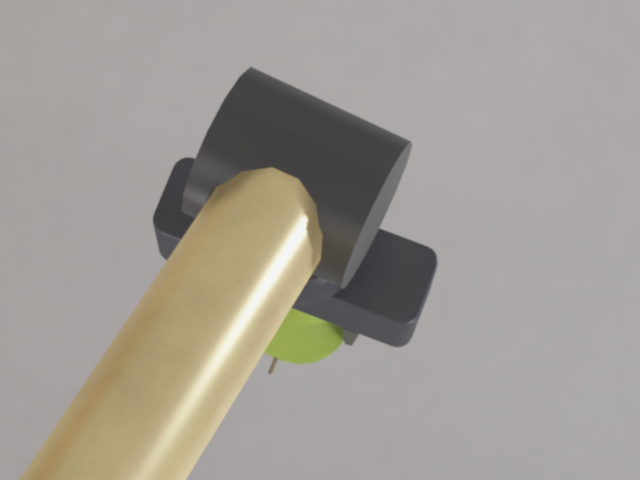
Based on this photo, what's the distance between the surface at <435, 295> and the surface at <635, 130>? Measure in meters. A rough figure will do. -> ~0.3 m
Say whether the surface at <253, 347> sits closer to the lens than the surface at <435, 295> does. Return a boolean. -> true
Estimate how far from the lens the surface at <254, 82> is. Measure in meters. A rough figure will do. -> ~1.0 m
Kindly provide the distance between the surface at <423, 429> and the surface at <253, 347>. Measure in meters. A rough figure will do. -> ~1.6 m
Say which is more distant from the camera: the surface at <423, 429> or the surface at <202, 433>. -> the surface at <423, 429>
